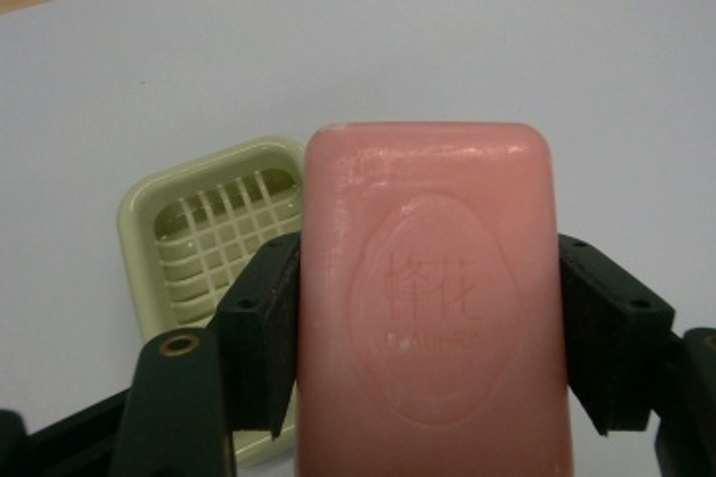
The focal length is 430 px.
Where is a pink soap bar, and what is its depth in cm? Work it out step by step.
Location: (432, 360)
Endpoints: (301, 300), (559, 300)
Size in the image = 559 - 301 = 258 px
True size ~ 4.9 cm
Depth = focal length * true size / size in the image = 430 * 4.9 / 258 = 8.2 cm
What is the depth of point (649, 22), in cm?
26.9
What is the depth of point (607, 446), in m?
0.176
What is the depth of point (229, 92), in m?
0.245
